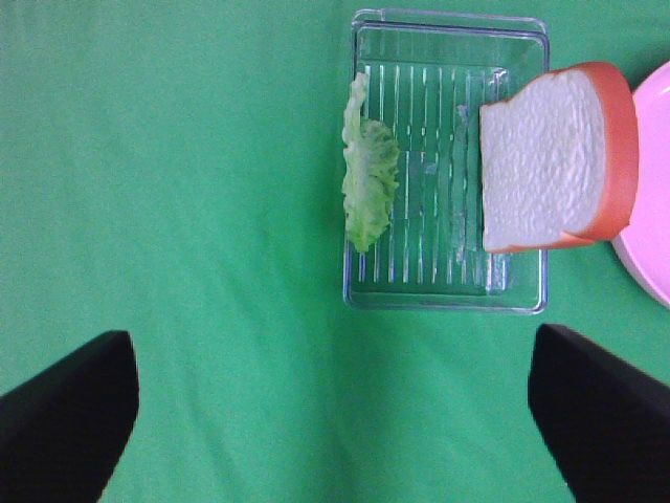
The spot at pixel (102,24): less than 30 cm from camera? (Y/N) N.
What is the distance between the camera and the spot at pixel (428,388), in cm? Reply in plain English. 38.1 cm from the camera.
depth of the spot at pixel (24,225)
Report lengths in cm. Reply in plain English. Depth: 36.2 cm.
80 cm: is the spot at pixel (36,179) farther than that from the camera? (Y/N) N.
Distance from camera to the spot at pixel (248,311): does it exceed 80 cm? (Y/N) N.
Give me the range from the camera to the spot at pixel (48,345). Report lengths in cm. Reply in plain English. The camera is 35.9 cm from the spot at pixel (48,345).
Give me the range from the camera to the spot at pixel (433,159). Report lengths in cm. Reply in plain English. Around 39.0 cm.
